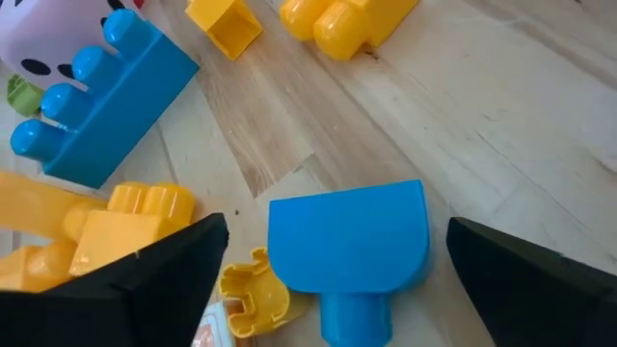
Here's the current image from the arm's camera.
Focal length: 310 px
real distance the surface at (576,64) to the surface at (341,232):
5 in
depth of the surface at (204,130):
8 in
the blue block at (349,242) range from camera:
4 in
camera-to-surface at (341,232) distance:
4 in
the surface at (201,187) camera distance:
8 in
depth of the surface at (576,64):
5 in
